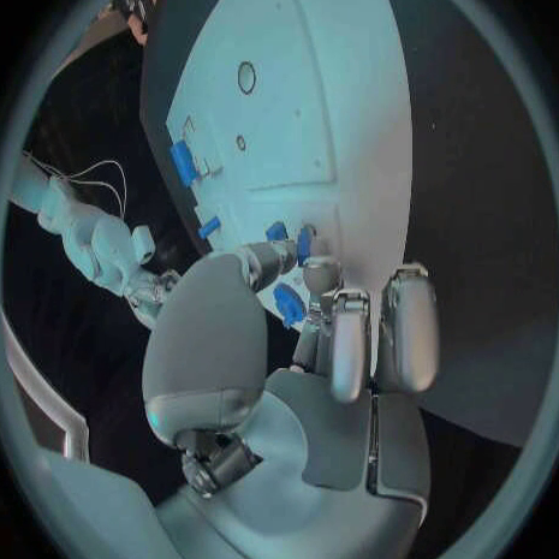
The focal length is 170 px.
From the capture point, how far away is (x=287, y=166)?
0.118 metres

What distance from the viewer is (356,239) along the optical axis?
11.9cm

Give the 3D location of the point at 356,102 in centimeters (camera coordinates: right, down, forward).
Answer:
(4.4, -8.3, 6.7)

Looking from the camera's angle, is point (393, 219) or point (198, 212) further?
point (198, 212)

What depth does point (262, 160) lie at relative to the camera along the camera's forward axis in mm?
131

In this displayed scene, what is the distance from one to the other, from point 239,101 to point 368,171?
0.118m

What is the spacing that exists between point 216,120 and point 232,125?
0.031 m

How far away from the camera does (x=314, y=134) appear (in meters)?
0.091

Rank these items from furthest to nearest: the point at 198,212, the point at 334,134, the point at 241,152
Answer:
the point at 198,212, the point at 241,152, the point at 334,134

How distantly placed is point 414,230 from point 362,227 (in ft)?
0.125

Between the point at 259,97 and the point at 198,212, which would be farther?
the point at 198,212

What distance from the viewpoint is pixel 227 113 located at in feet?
0.410

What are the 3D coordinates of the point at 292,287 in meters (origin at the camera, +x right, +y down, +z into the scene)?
(0.018, 0.009, 0.229)

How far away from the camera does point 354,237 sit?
120 millimetres

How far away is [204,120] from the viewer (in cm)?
14.9

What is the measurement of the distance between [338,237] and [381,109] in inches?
3.29

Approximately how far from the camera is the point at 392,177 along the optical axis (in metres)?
0.078

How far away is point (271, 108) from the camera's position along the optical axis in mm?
97

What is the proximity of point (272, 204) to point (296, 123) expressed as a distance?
0.247ft

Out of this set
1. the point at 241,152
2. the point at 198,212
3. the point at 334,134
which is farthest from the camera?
the point at 198,212

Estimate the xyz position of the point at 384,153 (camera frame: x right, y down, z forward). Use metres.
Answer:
(0.062, -0.060, 0.074)

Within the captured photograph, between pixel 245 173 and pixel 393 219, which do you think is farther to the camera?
pixel 245 173
